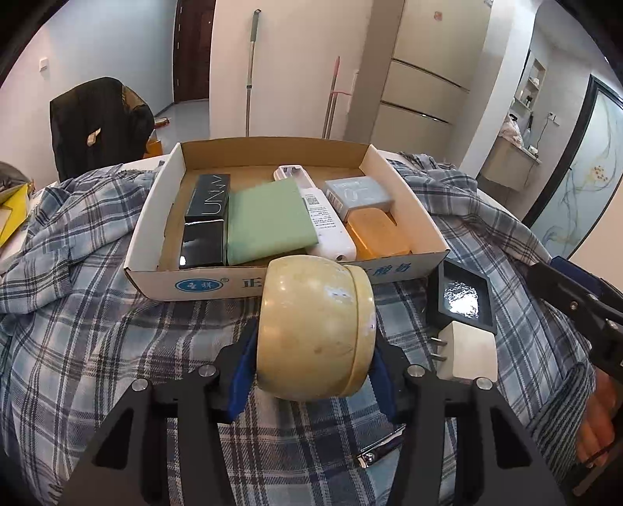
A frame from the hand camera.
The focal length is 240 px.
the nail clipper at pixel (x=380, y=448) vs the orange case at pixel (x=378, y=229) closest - The nail clipper
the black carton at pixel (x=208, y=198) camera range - 19.6 cm
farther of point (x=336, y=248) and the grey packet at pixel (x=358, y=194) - The grey packet at pixel (x=358, y=194)
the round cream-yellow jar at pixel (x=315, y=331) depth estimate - 8.4 cm
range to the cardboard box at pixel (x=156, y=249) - 16.1 cm
